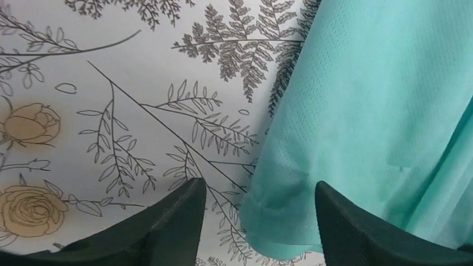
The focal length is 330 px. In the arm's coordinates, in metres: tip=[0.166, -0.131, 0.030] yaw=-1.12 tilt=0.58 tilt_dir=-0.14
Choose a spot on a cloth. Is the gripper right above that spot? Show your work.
Cloth: at (405, 111)
Going straight down, the gripper lands at: (254, 182)
Gap right in the picture ≈ 0.084 m
Gap up in the picture ≈ 0.025 m
Picture right, in the arm's axes = (cos(yaw), sin(yaw)) = (cos(-1.12), sin(-1.12)) = (0.436, -0.900)
Picture up, in the arm's axes = (-sin(yaw), cos(yaw)) = (0.900, 0.436)
Move = gap right × picture right + gap up × picture up = 0.084 × (0.436, -0.900) + 0.025 × (0.900, 0.436) = (0.059, -0.065) m
Goal = tip + move = (0.166, -0.131) + (0.059, -0.065) = (0.225, -0.196) m
Distance to move = √(0.059² + (-0.065)²) = 0.088 m
Lined up (within 0.02 m)? 0.088 ≥ 0.02, so no
